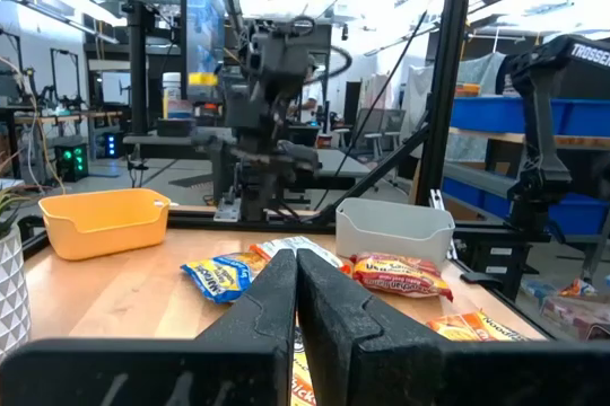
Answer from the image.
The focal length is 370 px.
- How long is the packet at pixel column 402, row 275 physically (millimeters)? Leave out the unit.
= 126
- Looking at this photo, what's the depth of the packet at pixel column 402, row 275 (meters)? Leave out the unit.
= 0.506
